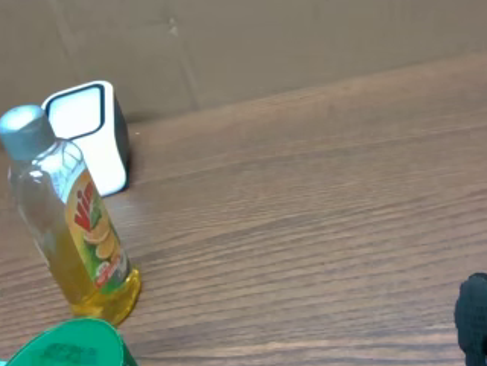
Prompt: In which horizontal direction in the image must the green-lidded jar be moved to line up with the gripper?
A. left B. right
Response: B

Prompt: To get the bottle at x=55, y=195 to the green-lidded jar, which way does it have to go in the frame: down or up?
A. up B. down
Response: B

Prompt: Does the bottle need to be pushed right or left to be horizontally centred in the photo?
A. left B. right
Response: B

